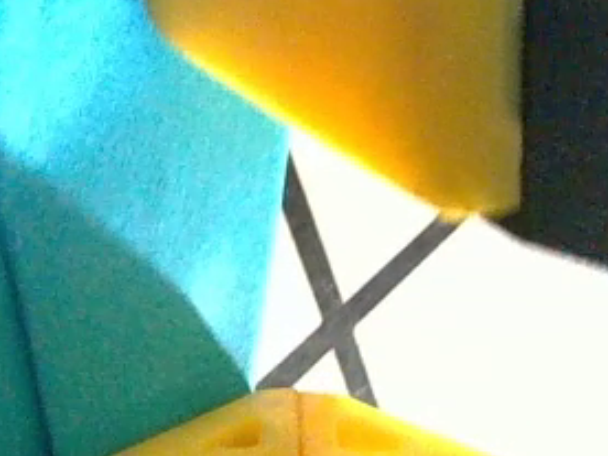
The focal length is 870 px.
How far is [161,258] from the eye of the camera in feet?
0.274

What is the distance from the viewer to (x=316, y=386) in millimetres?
105

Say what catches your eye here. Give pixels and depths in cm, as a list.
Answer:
- paper [93,142]: 7.6 cm

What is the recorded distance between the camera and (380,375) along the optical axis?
0.369ft

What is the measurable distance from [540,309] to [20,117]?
0.092 m

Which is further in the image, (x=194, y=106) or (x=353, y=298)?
(x=353, y=298)

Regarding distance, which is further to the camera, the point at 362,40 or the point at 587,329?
the point at 587,329

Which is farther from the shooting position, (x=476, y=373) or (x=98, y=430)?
(x=476, y=373)

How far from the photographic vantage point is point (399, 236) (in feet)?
0.363

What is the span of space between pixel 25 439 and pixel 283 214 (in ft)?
0.115

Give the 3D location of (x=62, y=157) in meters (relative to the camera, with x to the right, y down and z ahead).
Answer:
(-0.021, -0.006, 0.074)

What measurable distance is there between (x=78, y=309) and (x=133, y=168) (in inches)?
0.53

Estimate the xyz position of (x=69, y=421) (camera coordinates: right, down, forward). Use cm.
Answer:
(-2.1, 1.7, 7.9)

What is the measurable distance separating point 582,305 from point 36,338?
0.099 m

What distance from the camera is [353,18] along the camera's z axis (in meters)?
0.059

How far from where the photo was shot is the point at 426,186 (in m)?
0.063

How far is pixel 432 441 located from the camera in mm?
82

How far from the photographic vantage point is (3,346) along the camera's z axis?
0.074 metres
